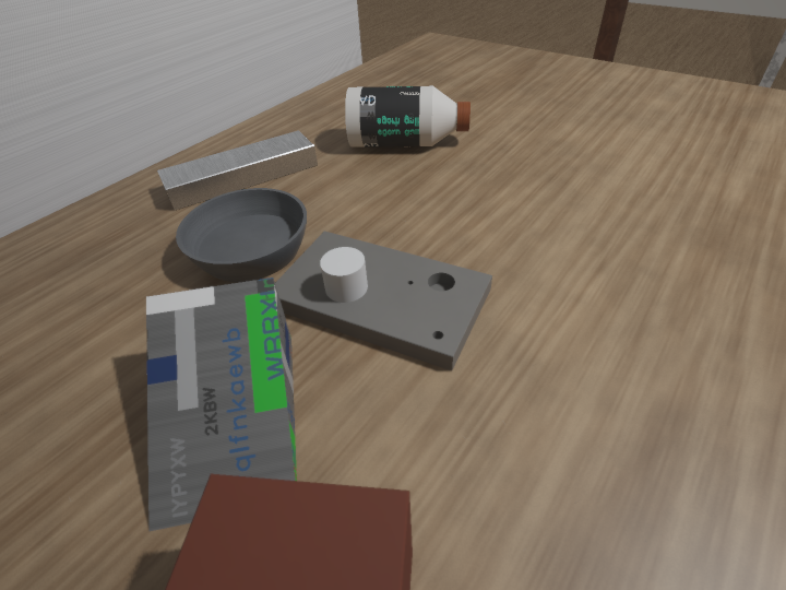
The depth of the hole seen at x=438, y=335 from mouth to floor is 6 millimetres.
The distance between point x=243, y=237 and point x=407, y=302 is 167 millimetres.
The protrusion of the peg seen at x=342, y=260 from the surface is 25 millimetres.
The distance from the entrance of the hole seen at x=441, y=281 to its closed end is 11 millimetres.
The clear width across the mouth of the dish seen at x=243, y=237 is 99 millimetres.
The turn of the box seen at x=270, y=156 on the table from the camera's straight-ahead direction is 62 degrees.
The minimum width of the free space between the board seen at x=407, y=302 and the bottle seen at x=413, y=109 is 155 millimetres.
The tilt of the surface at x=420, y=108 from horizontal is 51 degrees.
